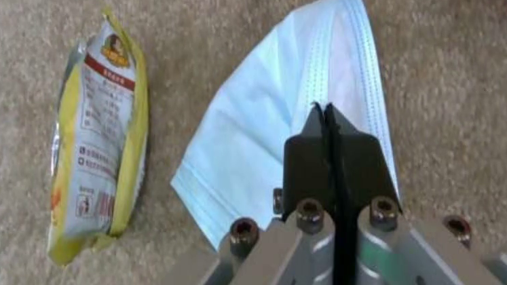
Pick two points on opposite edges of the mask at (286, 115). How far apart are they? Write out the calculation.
Real span ≈ 11.4 cm
Edges: (186, 149), (380, 85)
Apparent span = sqrt((380 - 186)^2 + (149 - 85)^2) = 204 px
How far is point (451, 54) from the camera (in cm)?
17.7
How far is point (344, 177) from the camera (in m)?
0.11
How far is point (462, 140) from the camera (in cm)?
16.9
